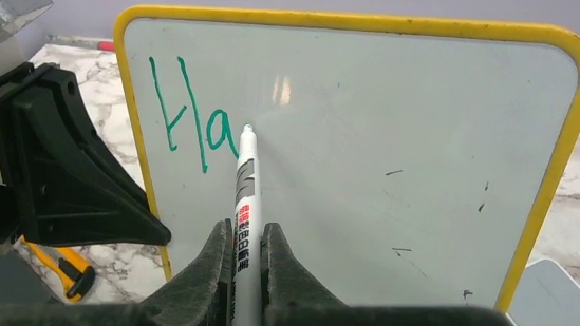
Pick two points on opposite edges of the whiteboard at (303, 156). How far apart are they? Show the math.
Actual size ≈ 21.1 cm
Endpoints: (139, 148), (562, 170)
Size in pixels = √((562 − 139)² + (170 − 148)²) = 424 px
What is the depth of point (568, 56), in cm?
14.6
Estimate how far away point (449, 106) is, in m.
0.171
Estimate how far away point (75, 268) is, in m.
0.441
